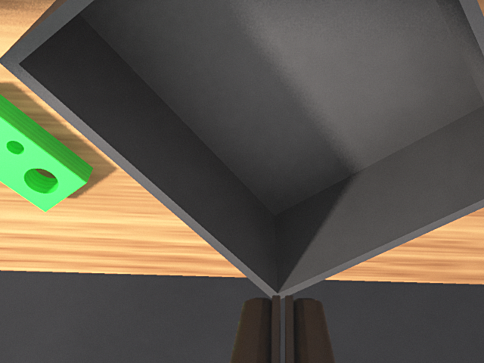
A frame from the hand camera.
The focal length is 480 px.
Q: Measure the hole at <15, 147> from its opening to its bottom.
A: 0.8 cm.
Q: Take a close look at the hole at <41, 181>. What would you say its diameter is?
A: 2.3 cm.
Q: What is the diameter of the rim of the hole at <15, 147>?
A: 1.1 cm.
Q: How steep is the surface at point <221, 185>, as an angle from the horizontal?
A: 90°.
